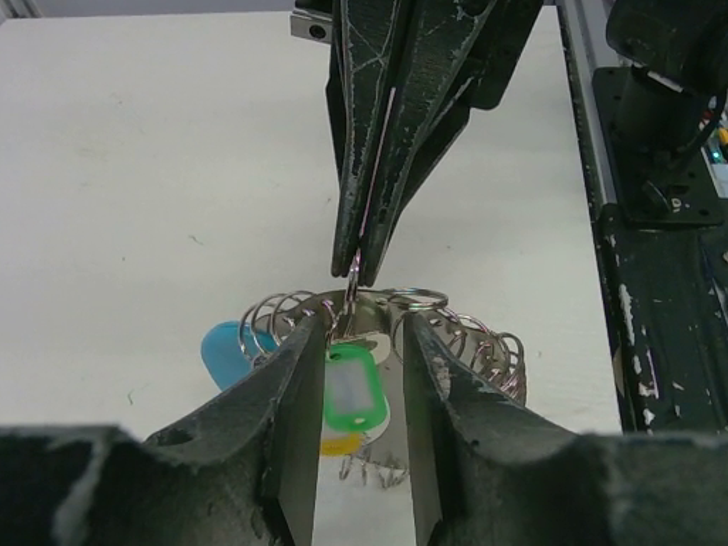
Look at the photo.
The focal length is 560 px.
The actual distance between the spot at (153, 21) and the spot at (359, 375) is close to 26 inches.
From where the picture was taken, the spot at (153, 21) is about 27 inches away.
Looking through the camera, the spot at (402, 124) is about 6 inches away.
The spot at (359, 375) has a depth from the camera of 7 inches.
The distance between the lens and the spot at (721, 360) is 13 inches.
